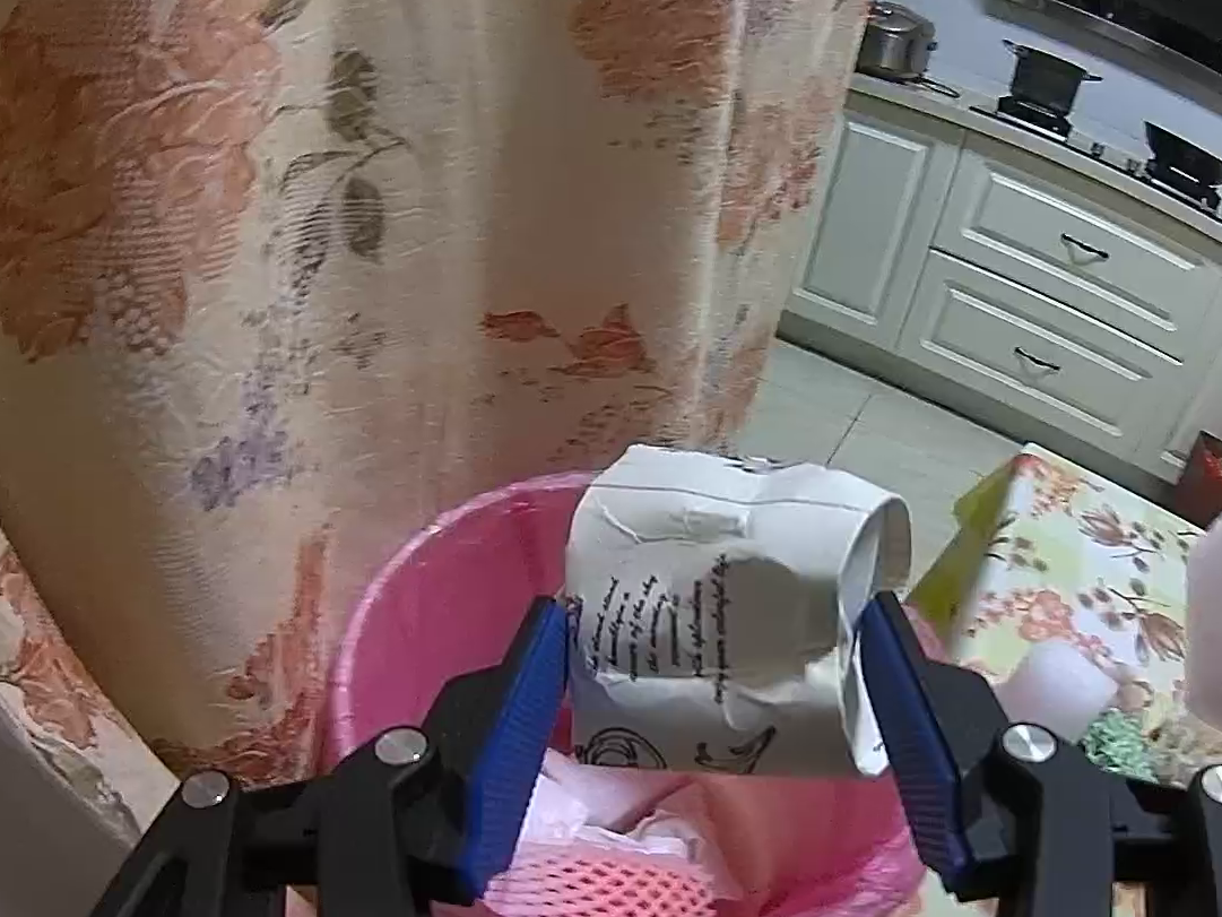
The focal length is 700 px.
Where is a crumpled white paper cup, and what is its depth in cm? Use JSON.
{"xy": [720, 603], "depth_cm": 10.9}
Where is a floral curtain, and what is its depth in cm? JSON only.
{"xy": [325, 94], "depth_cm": 17.1}
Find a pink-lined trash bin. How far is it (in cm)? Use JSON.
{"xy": [404, 603], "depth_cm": 27.4}
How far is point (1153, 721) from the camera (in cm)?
35.6
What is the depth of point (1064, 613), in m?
0.429
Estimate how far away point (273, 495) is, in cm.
18.5
